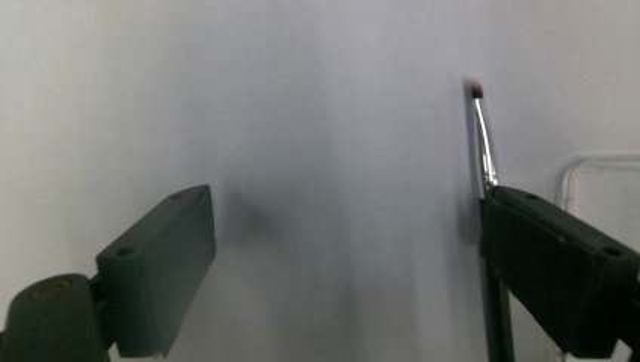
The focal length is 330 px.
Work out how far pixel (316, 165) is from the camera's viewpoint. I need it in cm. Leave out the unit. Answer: 10.2
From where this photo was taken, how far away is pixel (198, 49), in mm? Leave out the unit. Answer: 98
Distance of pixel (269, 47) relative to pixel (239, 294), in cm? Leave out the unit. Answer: 7.8
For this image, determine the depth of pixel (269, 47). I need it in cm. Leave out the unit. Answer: 9.9
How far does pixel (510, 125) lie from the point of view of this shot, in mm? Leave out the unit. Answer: 102
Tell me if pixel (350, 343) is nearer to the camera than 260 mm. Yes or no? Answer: Yes.
